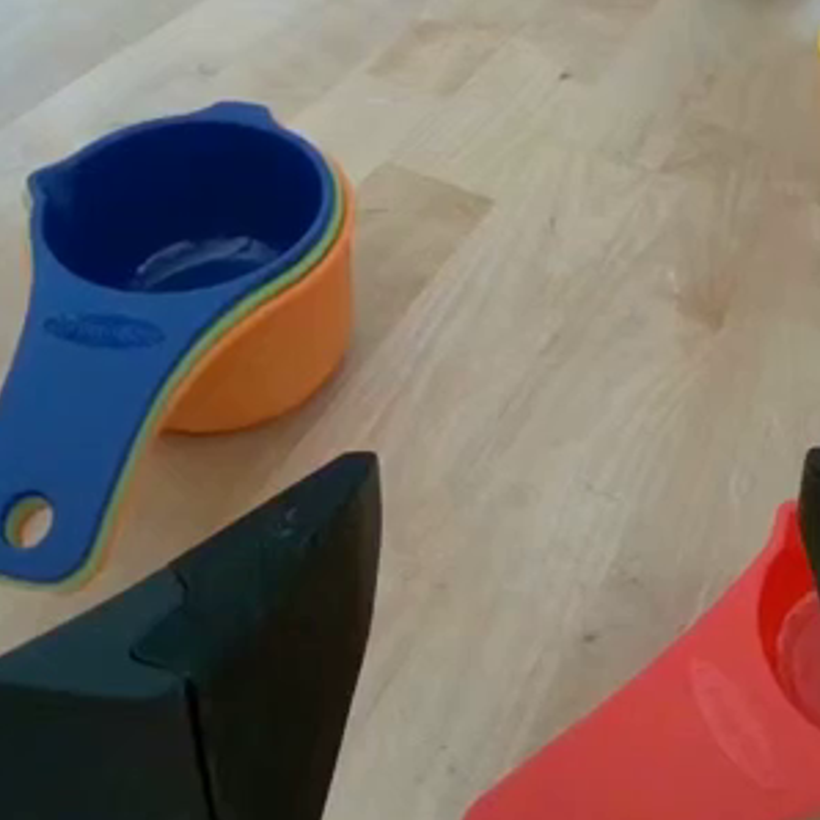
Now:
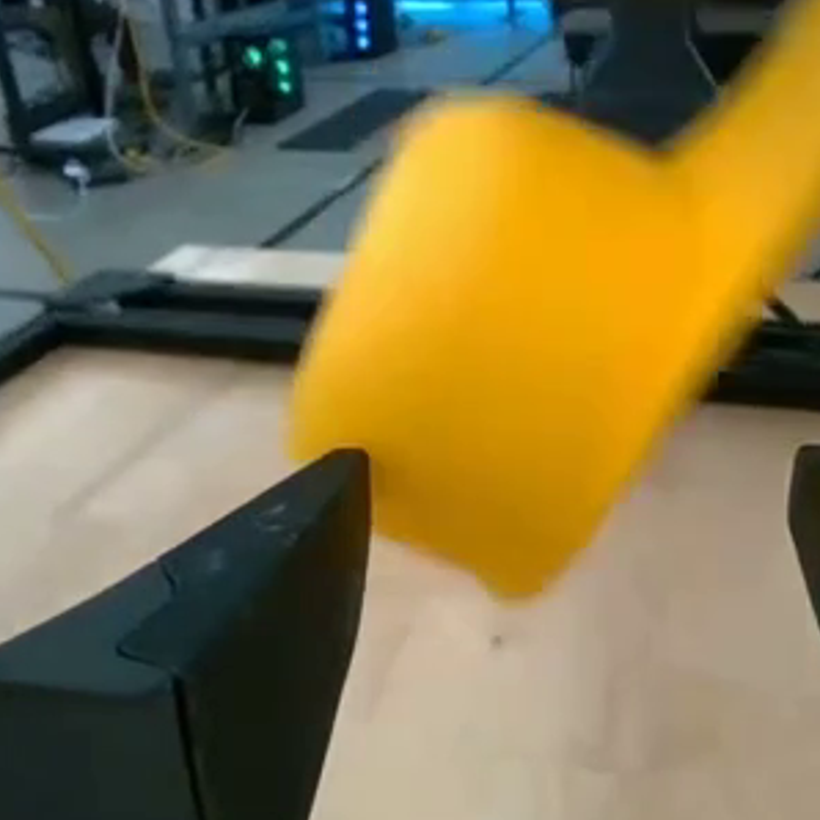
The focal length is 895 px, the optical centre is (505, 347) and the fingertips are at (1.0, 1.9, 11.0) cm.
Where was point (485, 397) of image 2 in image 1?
out of view
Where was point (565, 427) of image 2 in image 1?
out of view
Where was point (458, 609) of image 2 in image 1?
[535, 45]
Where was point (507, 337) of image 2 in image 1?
out of view
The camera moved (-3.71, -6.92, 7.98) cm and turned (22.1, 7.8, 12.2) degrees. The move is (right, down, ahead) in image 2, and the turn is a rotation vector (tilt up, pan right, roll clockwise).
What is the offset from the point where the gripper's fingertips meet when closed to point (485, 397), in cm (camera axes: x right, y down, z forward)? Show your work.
Same point in image 1: out of view, so can't triangulate
Estimated depth ≈ 11.7 cm
Right of the camera = (x - centre x) · depth / focal length = (485 - 505) · 11.7 / 895 = -0.3 cm
Down from the camera = (y - centre y) · depth / focal length = (397 - 347) · 11.7 / 895 = 0.7 cm
From the fingertips = (right, down, depth) - fingertips = (-0.3, 0.7, 11.7) - (1.0, 1.9, 11.0) = (-1.3, -1.2, 0.7) cm
Would closing now pinch that exact spot? maybe
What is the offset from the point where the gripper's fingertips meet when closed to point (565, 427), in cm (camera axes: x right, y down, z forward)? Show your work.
Same point in image 1: out of view, so can't triangulate
Estimated depth ≈ 11.7 cm
Right of the camera = (x - centre x) · depth / focal length = (565 - 505) · 11.7 / 895 = 0.8 cm
Down from the camera = (y - centre y) · depth / focal length = (427 - 347) · 11.7 / 895 = 1.0 cm
From the fingertips = (right, down, depth) - fingertips = (0.8, 1.0, 11.7) - (1.0, 1.9, 11.0) = (-0.2, -0.9, 0.7) cm
Would closing now pinch that exact spot? maybe
